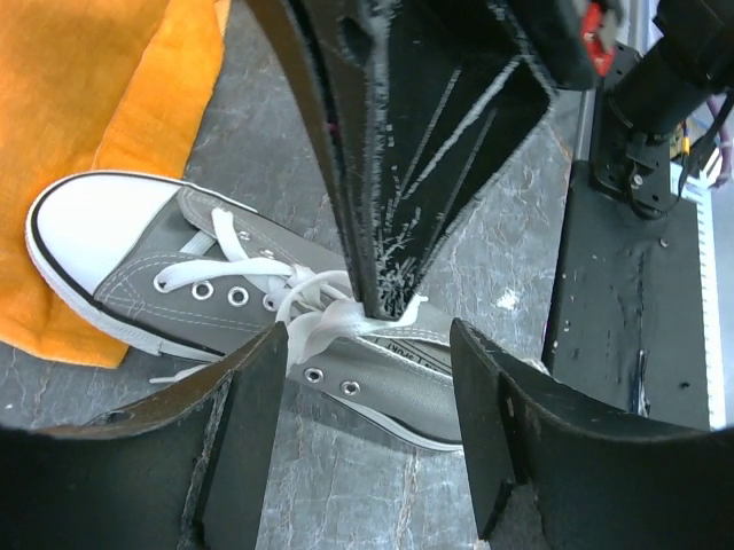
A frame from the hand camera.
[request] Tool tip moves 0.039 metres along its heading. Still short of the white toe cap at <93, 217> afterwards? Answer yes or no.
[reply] yes
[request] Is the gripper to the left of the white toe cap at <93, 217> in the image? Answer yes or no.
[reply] no
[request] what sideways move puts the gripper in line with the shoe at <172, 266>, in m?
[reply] left: 0.084 metres
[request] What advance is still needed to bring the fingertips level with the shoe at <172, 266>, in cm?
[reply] 4.4 centimetres
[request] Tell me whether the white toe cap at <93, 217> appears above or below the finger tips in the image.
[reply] above
